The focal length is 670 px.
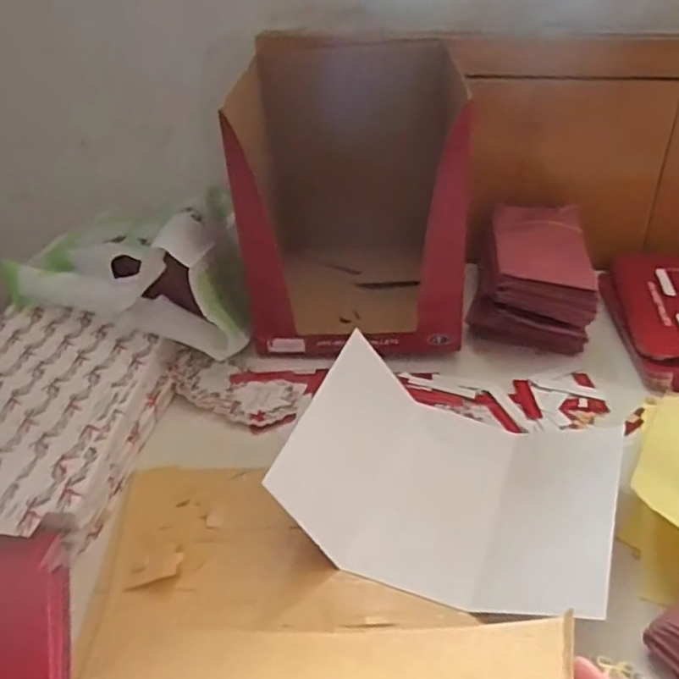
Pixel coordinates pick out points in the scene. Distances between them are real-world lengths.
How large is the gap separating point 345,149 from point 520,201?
0.213m

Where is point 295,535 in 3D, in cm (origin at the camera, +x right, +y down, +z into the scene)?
(-3.2, 14.2, 48.4)

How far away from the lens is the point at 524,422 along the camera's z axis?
57.6cm

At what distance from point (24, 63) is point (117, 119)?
13.1cm

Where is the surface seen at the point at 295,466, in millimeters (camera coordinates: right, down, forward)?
(-30, 86, 456)

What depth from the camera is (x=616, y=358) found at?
25.84 inches

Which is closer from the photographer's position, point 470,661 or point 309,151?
point 470,661

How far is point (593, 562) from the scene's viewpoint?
0.420m

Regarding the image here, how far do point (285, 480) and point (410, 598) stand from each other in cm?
10.9

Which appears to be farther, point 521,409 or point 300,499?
point 521,409

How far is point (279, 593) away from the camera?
441 millimetres

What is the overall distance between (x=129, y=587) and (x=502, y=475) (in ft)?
0.926

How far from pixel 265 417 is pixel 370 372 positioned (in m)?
0.108

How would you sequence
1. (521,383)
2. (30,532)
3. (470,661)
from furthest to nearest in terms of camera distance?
(521,383)
(30,532)
(470,661)

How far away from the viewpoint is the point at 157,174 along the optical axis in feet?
2.771

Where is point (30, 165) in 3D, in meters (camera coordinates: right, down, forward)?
(-0.426, -0.240, 0.924)

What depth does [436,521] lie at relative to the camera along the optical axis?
1.589 feet

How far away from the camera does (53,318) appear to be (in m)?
0.659

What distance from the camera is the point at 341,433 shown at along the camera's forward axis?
0.489 metres

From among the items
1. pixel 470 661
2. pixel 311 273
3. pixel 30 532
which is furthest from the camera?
pixel 311 273

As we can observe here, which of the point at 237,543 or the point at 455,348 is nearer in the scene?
the point at 237,543

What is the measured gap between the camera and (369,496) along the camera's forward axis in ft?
1.568

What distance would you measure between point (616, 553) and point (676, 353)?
0.807 feet
